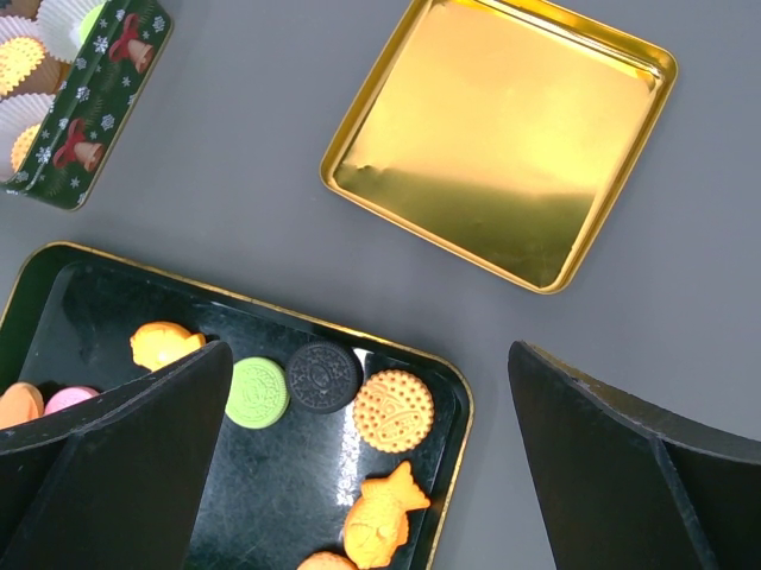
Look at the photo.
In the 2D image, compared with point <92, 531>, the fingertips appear higher.
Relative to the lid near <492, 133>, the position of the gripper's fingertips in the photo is lower.
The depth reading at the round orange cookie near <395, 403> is 0.276 metres.
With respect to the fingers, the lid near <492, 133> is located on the right.
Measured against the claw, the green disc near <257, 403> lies left.
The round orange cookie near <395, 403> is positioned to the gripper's right.
